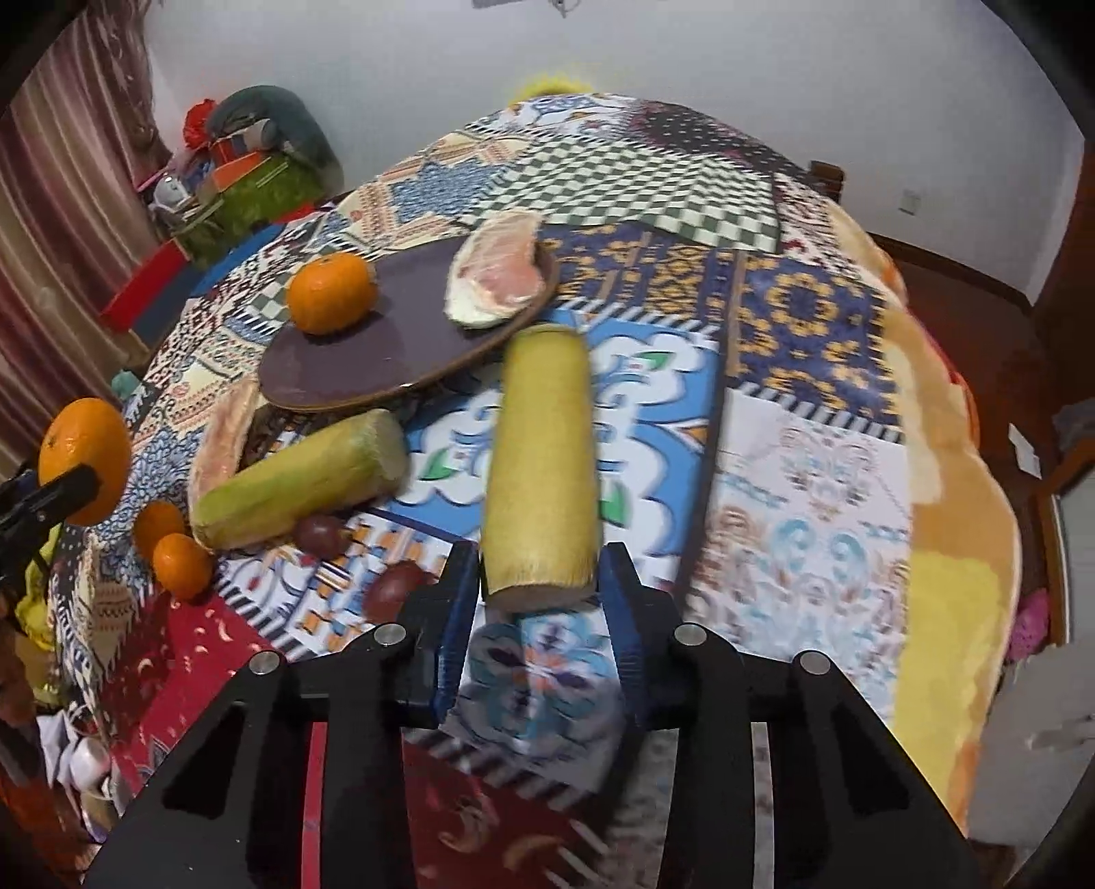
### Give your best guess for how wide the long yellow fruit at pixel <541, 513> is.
1.4 in.

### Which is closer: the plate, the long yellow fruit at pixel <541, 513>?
The long yellow fruit.

